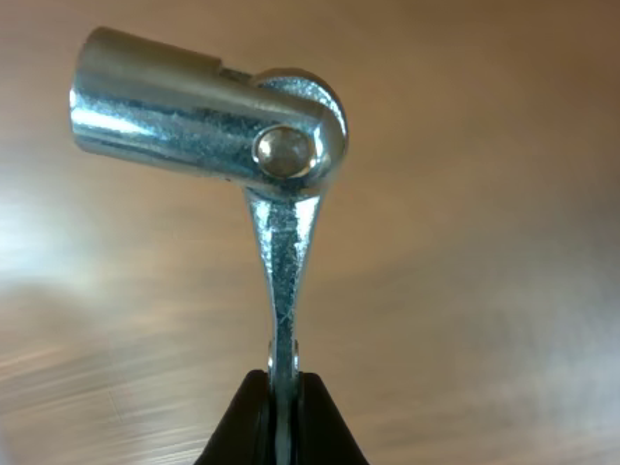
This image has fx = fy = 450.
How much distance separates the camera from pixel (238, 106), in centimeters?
Its depth is about 6.2 centimeters.

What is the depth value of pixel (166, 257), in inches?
8.7 inches, roughly.

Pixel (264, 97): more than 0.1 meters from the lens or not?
Nope.

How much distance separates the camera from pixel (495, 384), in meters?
That's 0.229 meters.

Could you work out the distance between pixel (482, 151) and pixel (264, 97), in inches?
It's about 6.7 inches.

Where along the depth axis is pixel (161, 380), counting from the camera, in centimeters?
Its depth is about 23.1 centimeters.

